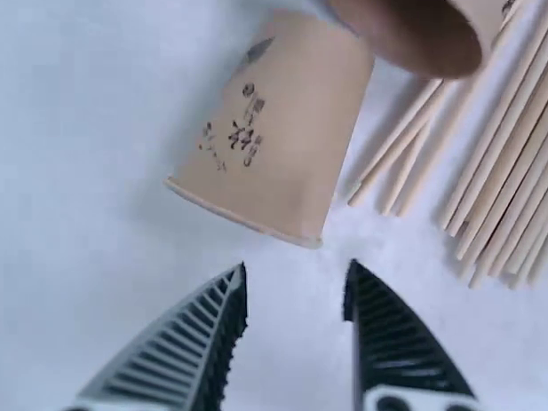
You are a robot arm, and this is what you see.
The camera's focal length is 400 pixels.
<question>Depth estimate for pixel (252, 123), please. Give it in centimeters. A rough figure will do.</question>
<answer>15 cm</answer>
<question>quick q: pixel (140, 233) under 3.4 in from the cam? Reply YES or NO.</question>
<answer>NO</answer>
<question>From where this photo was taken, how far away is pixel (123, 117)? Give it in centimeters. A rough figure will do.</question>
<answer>20 cm</answer>
